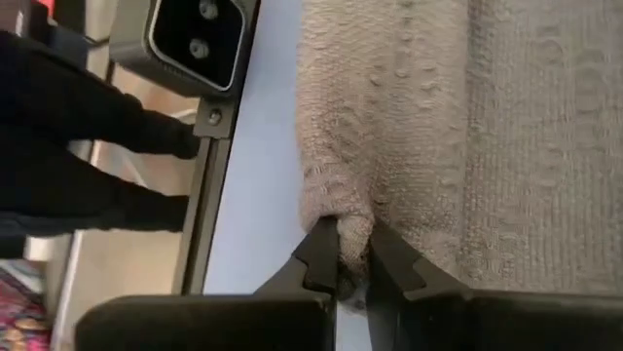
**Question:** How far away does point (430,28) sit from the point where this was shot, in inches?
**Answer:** 5.0in.

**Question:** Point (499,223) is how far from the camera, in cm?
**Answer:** 11.8cm from the camera.

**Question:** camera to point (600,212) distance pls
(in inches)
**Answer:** Looks like 4.2in.

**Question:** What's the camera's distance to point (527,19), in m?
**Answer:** It's about 0.124m away.

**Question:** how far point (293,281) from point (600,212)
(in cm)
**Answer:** Just about 11.1cm.

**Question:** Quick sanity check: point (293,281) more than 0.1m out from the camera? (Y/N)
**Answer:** N

